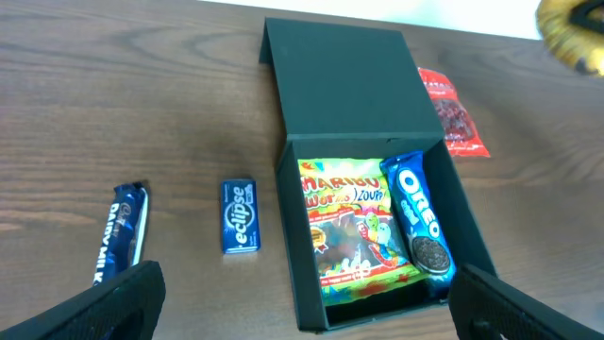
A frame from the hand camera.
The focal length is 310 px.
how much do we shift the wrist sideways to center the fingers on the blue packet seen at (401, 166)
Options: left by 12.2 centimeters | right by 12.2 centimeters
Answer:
right by 12.2 centimeters
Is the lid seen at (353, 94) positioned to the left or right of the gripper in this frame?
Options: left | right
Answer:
right
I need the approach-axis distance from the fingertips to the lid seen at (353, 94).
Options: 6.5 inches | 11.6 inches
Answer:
11.6 inches
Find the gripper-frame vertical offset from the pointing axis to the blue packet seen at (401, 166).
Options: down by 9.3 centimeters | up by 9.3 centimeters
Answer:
down by 9.3 centimeters
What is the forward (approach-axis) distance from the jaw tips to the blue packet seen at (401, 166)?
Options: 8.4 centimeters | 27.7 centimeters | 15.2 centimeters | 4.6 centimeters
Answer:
27.7 centimeters
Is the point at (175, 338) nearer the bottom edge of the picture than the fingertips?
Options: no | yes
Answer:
yes
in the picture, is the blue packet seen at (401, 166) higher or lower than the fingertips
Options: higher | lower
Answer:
higher
